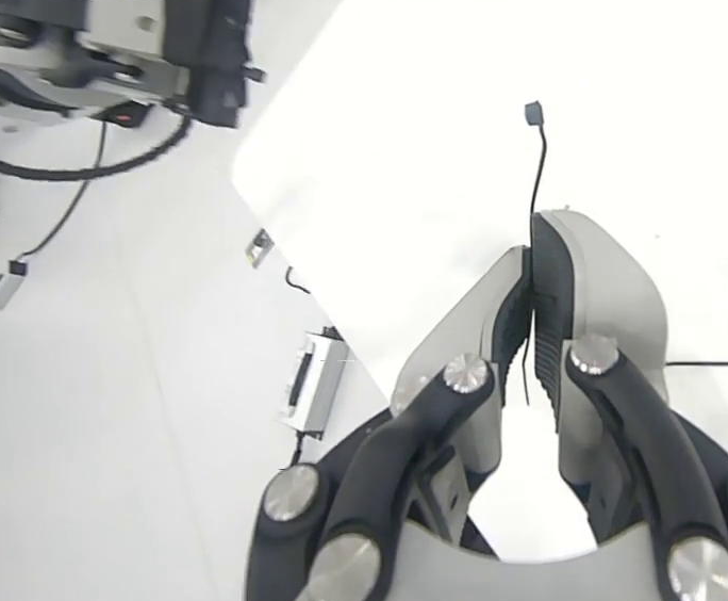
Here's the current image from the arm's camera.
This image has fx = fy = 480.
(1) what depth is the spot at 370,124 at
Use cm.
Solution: 52.6 centimeters
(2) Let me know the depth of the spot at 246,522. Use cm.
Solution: 156.8 centimeters
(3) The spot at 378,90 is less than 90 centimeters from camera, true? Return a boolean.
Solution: True
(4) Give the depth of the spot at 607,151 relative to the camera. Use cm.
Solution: 31.3 centimeters
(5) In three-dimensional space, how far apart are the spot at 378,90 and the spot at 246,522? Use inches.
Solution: 53.3 inches
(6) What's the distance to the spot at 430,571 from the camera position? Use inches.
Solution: 2.6 inches
